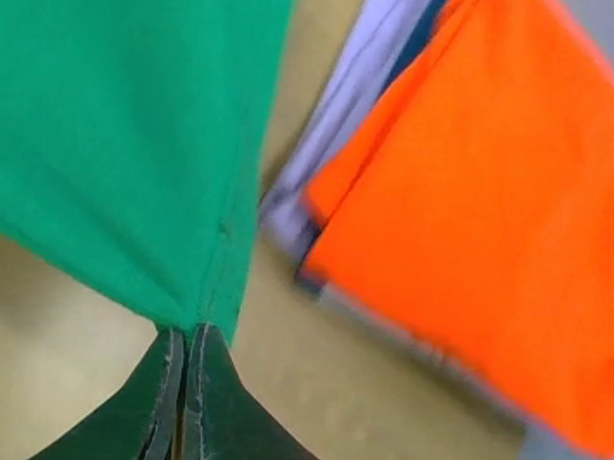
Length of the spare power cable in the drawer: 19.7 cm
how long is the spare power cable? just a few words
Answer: 19.7 cm
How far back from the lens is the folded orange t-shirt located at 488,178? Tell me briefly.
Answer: Depth: 15.8 inches.
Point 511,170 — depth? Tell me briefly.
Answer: About 16.1 inches from the camera.
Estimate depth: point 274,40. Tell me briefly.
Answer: Estimated at 15.9 inches.
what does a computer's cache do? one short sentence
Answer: It keeps frequently used data close at hand so it can be accessed faster.
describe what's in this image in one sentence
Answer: A dark gripper is at the corner of a green cloth, next to a stack of folded fabric with a bright orange piece on top, all on a tan surface.
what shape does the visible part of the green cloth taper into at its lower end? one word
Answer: Triangle
